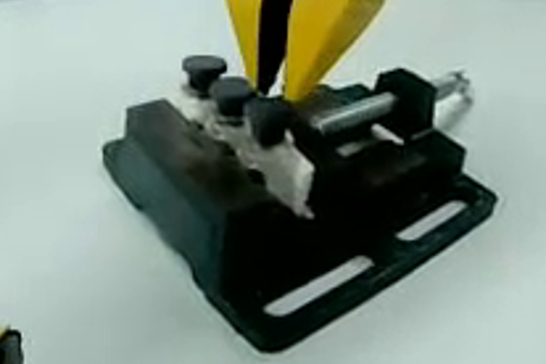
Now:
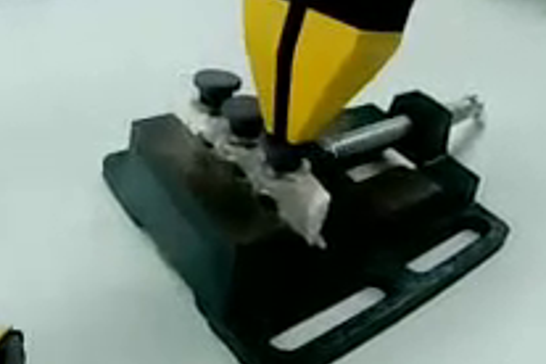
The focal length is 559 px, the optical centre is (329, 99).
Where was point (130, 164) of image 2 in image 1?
[127, 150]
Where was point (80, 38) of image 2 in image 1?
[78, 36]
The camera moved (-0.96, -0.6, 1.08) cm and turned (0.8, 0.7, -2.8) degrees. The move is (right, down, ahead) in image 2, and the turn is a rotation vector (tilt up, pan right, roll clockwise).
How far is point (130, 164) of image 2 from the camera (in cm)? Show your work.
Same point in image 1: (127, 150)
Lens distortion: too large to triangulate
Depth by eye: about 21.2 cm
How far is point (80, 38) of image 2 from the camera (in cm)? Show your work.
Same point in image 1: (78, 36)
Lens distortion: too large to triangulate
Depth by eye: about 35.7 cm
